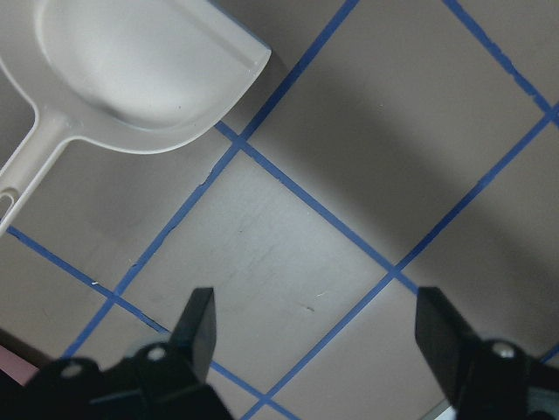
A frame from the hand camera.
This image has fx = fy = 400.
(1) the depth at the surface at <42, 116> in cm?
Solution: 41.0
(2) What's the camera's distance to the surface at <7, 140> in cm?
Solution: 41.6
(3) What's the range from the camera to the surface at <333, 154> in cm?
Solution: 43.2
(4) Which is nearer in depth, the surface at <165, 187> or the surface at <144, 385>?
Solution: surface at <144, 385>
(5) what depth is the surface at <320, 63> at
In cm, please.
Solution: 41.2
(6) how far away is the surface at <238, 161> from the camera in this shot
In cm, please.
Solution: 42.8
